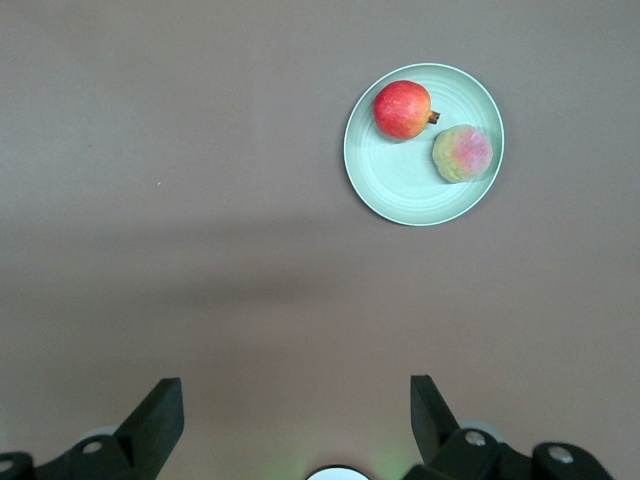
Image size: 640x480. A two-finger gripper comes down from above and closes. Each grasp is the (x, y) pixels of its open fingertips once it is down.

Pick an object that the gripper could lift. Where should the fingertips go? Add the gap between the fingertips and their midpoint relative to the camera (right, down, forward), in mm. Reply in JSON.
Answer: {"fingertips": [[381, 84], [422, 137]], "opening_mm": 90, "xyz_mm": [108, -176, 520]}

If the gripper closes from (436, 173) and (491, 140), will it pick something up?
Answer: Yes

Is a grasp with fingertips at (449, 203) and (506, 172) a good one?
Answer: No

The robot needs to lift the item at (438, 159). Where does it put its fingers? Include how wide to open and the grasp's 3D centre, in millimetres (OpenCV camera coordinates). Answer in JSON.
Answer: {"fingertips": [[460, 120], [461, 186]], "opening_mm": 90, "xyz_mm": [192, -121, 533]}

